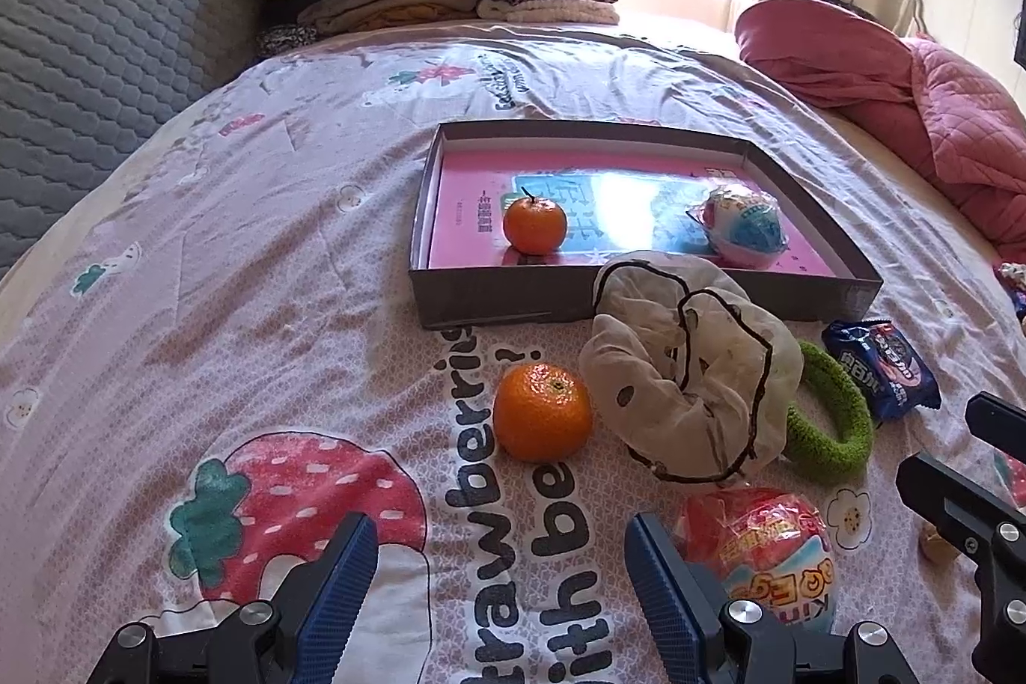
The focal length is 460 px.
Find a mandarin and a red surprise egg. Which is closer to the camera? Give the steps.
Mandarin: pixel (534, 225), depth ~ 25.3 cm
Red surprise egg: pixel (762, 557), depth ~ 11.9 cm
Comparison: 11.9 < 25.3
Answer: red surprise egg
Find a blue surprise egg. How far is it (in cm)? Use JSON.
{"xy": [746, 229], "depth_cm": 23.2}
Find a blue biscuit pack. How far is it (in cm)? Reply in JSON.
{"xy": [882, 371], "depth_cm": 18.9}
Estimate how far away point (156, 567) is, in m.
0.15
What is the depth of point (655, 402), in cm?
16.4
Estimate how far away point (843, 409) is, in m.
0.19
